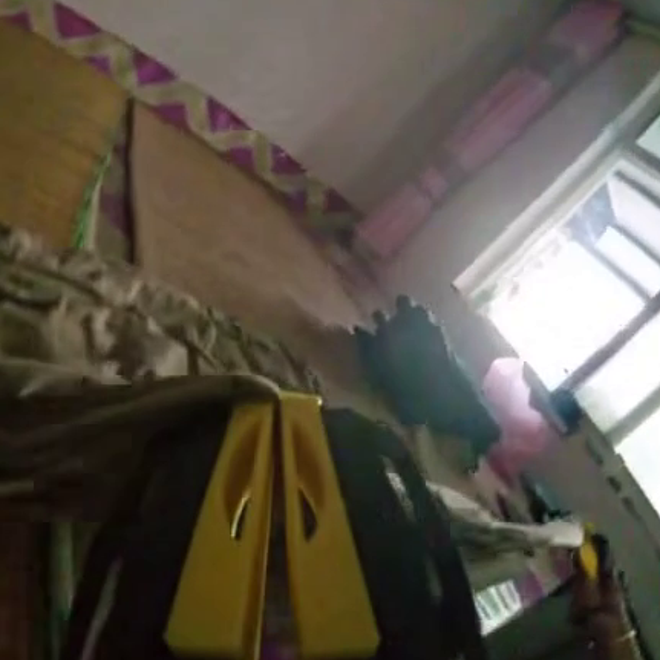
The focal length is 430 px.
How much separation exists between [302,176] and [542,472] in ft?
6.880

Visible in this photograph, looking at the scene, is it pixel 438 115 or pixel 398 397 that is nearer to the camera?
pixel 398 397

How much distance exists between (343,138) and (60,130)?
6.291 ft

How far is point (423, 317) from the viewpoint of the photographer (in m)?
1.225

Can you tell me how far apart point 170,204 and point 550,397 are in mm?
1874

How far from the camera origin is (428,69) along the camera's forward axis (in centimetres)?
239.1

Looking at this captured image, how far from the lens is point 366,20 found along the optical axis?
2080mm

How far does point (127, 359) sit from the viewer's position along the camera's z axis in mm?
505

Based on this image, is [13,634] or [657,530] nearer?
[13,634]

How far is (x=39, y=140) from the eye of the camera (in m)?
0.759

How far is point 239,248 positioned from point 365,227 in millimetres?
1624

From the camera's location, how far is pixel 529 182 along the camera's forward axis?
7.737 ft

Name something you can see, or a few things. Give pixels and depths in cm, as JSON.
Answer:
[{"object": "khaki pants", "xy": [3, 345], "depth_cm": 36.8}]

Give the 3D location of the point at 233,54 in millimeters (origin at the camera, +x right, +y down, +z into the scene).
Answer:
(-460, -1439, 1972)

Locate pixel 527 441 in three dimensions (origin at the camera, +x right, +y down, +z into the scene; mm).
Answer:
(819, 435, 1638)

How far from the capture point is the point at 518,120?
2.402m

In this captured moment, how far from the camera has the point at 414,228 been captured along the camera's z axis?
2.701 meters

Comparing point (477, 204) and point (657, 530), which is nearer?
point (657, 530)
